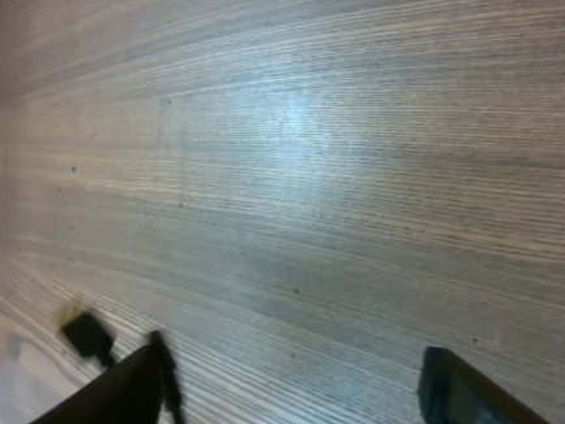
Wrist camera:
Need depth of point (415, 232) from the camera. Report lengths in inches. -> 10.5
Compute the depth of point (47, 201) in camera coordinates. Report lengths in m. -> 0.566
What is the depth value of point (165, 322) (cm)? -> 41.8
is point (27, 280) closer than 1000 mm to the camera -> Yes.
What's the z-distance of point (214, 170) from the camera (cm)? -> 37.7
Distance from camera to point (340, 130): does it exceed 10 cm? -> Yes.
